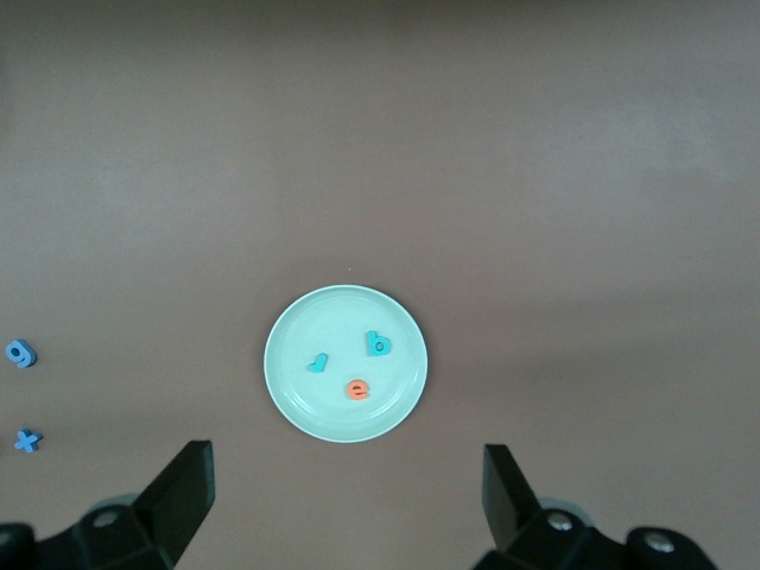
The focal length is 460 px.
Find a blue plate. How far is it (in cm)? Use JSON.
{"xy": [347, 353], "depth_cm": 58.0}
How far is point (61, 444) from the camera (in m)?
0.585
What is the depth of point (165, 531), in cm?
11.6
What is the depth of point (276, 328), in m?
0.551
